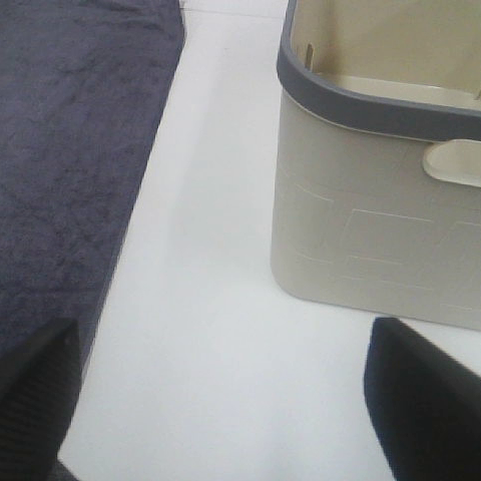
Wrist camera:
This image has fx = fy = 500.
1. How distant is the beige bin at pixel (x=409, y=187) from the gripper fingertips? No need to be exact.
About 19 cm
